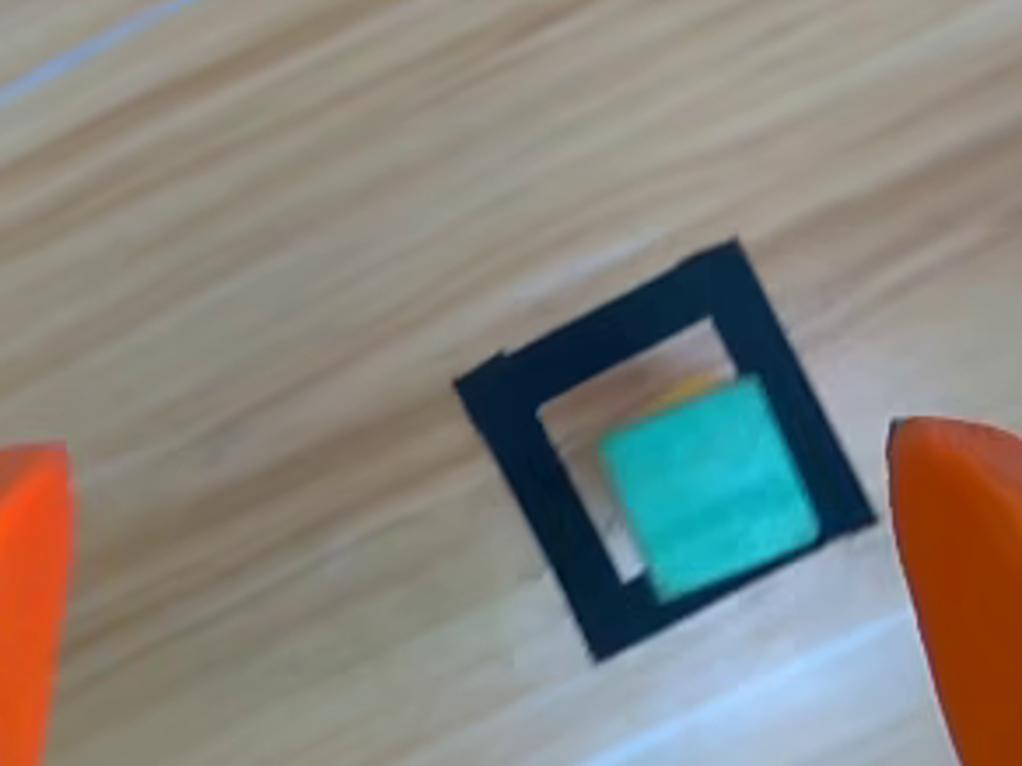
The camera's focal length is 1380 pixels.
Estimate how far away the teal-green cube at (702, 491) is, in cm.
40.3
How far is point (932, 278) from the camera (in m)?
0.44
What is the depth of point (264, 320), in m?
0.46
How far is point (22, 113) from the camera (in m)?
0.46
